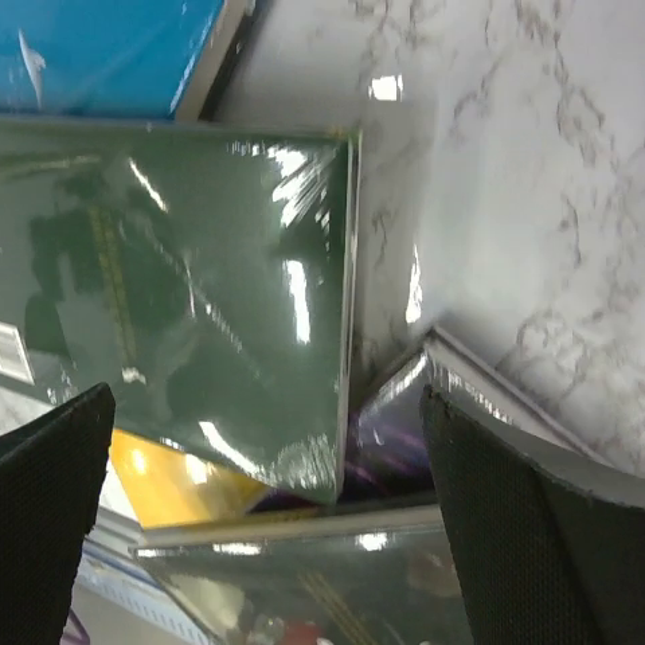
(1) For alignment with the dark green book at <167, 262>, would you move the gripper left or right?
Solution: Left.
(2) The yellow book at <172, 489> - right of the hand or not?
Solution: No.
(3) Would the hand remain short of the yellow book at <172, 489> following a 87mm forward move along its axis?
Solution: No.
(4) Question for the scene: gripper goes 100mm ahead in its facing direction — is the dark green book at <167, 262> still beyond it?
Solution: No.
